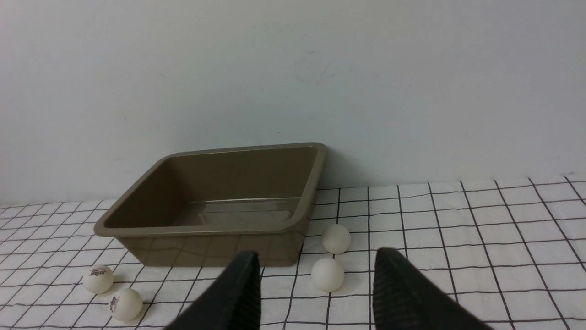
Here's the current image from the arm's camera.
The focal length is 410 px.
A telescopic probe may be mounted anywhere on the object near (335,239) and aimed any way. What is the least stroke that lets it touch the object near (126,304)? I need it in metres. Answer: 0.24 m
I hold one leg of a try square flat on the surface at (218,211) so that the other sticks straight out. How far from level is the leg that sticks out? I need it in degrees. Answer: 89 degrees
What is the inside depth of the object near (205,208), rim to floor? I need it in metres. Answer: 0.09 m
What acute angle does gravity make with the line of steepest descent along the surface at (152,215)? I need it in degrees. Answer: 8 degrees
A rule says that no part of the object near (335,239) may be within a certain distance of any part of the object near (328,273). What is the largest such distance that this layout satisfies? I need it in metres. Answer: 0.05 m
